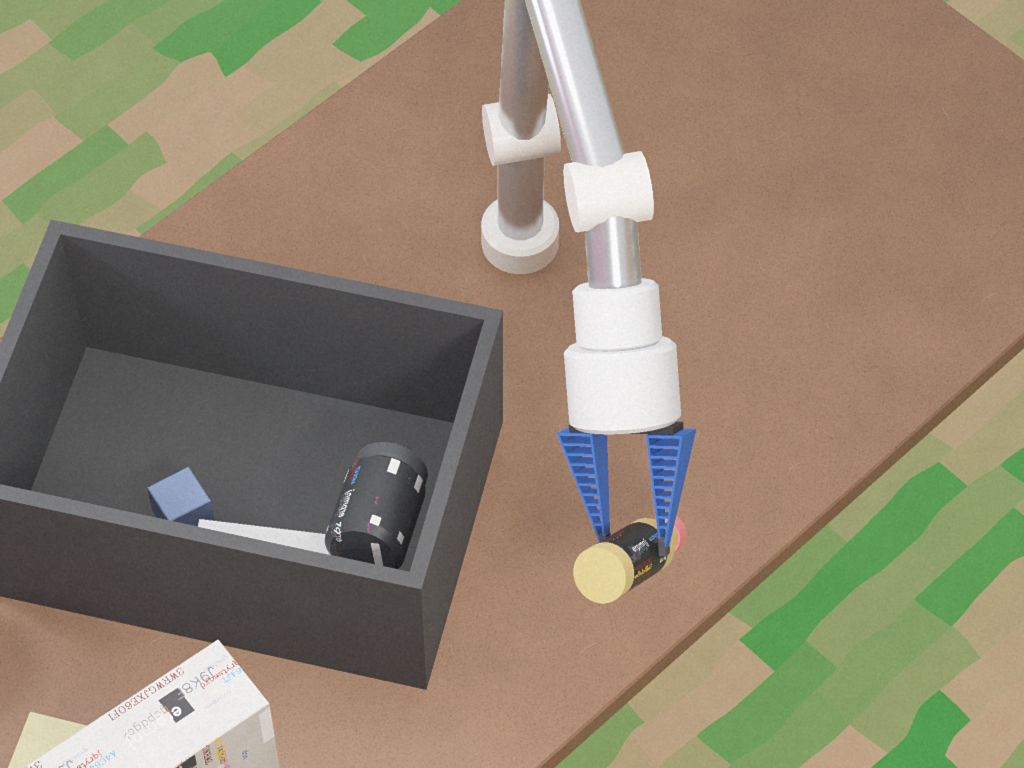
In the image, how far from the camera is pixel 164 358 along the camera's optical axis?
2354mm

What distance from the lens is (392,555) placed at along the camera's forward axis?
2.149 m

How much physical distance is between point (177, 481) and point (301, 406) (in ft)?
0.465

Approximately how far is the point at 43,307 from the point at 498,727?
501mm

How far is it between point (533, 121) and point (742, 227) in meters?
0.284

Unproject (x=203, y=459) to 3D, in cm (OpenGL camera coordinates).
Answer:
(-26.0, -6.4, -230.9)

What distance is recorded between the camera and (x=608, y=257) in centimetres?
202.2

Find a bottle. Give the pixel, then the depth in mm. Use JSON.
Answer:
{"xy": [624, 560], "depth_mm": 2024}

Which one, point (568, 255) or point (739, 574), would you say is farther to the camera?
point (568, 255)

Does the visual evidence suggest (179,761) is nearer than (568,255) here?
Yes

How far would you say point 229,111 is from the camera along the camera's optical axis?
351.2cm

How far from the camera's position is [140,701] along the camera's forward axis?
1.946m

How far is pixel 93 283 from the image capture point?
7.479 ft

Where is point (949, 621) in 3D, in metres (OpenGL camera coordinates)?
(0.498, -0.271, -3.119)

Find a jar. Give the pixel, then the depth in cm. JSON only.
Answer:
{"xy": [378, 506], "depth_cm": 214.8}

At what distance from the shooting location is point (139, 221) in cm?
341.8

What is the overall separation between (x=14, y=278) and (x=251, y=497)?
1.173 metres

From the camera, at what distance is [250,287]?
2.227m

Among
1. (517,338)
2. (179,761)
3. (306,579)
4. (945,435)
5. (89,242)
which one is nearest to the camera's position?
(179,761)
